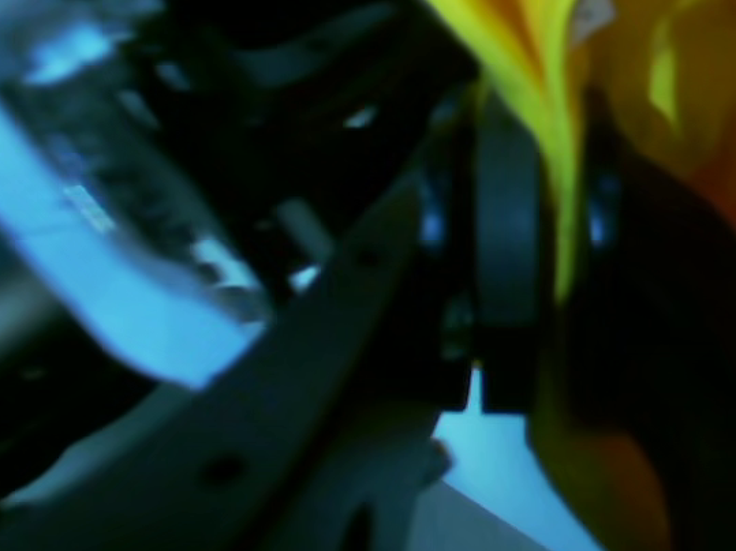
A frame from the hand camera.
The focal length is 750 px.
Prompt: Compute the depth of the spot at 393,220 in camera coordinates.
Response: 92 millimetres

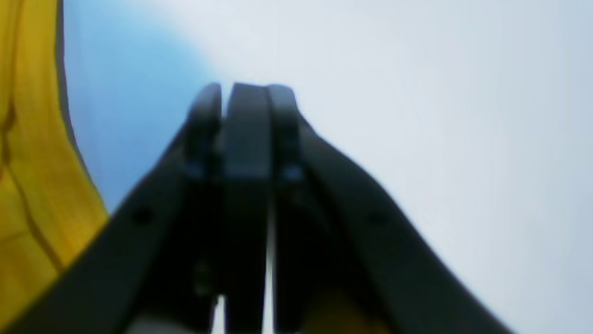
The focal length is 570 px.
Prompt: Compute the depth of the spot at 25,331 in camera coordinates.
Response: 63 millimetres

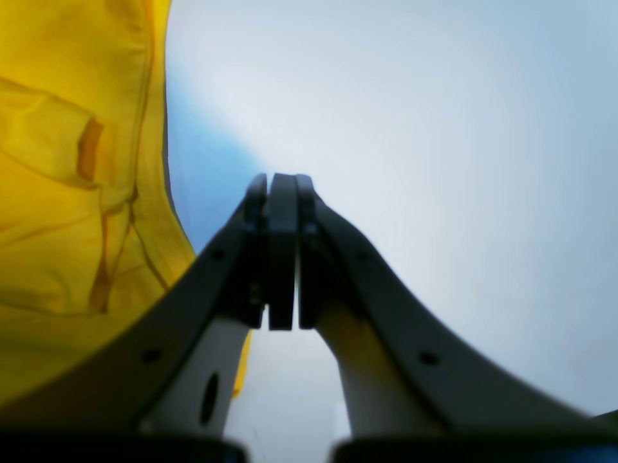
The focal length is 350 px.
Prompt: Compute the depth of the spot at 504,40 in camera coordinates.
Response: 199 millimetres

